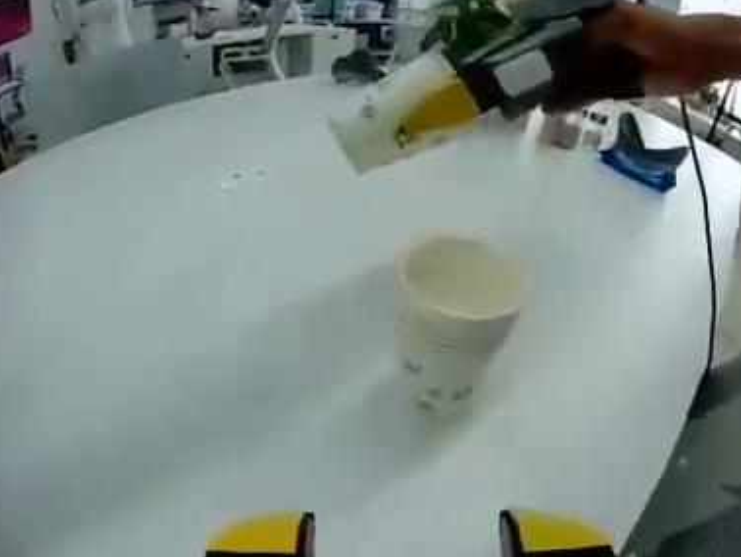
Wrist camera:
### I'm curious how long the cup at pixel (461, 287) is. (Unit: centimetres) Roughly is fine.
About 12 centimetres.

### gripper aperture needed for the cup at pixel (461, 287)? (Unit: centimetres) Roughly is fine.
About 6 centimetres.

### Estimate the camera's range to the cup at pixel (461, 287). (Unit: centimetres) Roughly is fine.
About 25 centimetres.

